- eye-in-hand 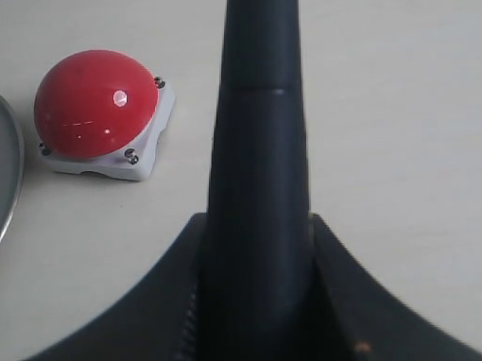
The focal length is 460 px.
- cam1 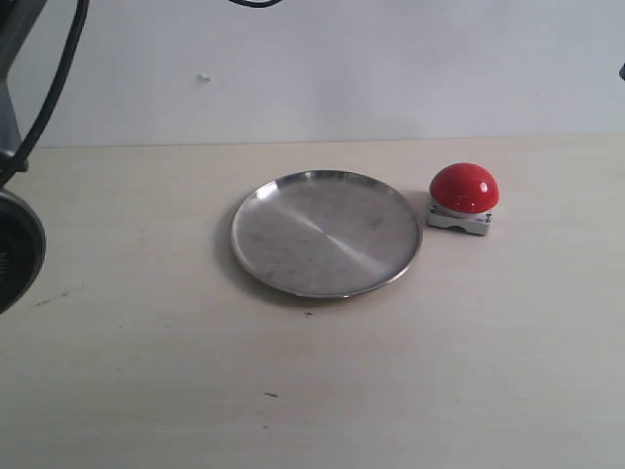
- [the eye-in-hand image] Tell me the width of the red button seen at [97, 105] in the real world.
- roughly 97 mm
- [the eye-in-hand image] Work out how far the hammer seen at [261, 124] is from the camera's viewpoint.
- The depth is 91 mm.
